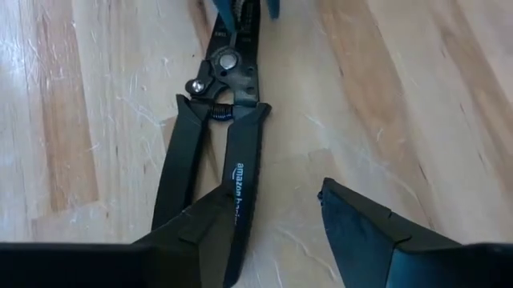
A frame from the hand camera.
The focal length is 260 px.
claw tip to the long ribbed black tool handle at (175, 192) distance (millimetres) ... 57
the pliers at (228, 67) alignment move from the tool axis (millimetres; use signs: + is right and up) ... -26, 47
remaining gripper advance to the pliers at (228, 67) (millimetres) ... 52
